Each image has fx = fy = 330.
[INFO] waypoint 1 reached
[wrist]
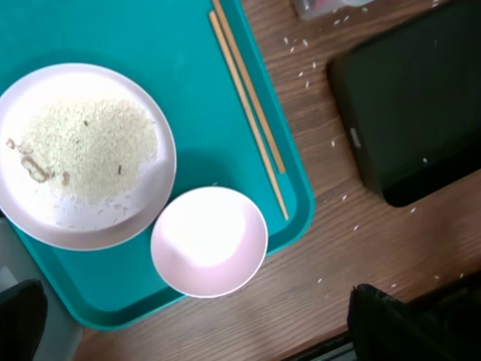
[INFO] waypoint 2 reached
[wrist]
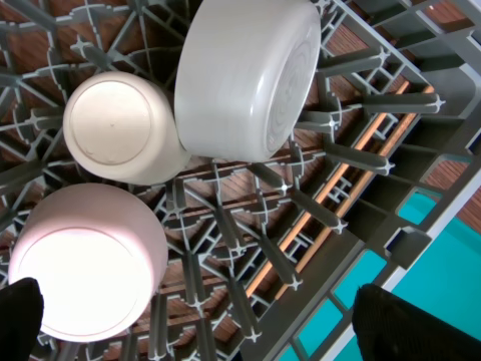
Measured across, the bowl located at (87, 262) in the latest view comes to ten centimetres.
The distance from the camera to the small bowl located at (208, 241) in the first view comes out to thirty-seven centimetres.
